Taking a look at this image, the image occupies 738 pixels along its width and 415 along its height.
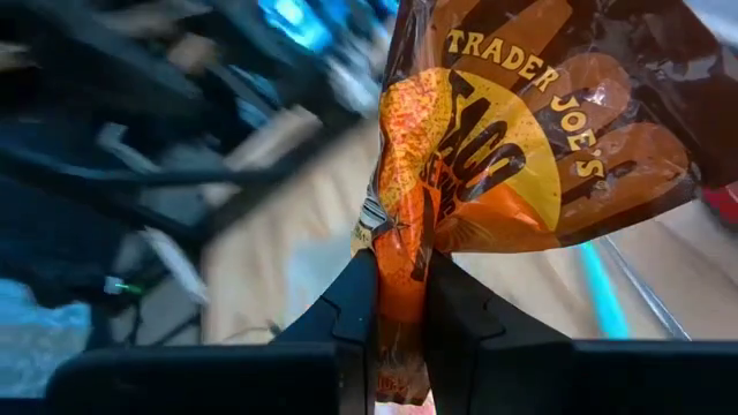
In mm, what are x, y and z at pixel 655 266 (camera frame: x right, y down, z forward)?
(241, 53, 308)

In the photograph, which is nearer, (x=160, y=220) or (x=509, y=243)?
(x=509, y=243)

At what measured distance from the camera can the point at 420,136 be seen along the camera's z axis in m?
0.090

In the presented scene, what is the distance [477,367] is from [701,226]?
0.353m

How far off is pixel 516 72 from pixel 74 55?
0.633 feet

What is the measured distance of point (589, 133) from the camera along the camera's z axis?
0.097m

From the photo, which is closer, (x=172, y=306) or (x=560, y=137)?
(x=560, y=137)

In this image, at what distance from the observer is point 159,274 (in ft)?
2.569

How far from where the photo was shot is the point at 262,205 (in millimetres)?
673

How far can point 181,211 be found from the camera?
2.259 ft

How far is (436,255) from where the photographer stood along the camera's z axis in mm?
97

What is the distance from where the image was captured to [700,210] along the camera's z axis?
307 millimetres

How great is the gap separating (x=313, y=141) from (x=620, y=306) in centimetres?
49.2

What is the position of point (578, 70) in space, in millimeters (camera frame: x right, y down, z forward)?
(55, -34, 95)

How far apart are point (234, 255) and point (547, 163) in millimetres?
628

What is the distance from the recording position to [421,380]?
9.1 centimetres

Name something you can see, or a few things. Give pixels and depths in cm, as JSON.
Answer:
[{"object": "orange-and-brown snack packet", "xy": [520, 127], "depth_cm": 9.9}]

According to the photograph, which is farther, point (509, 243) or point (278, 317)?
point (278, 317)
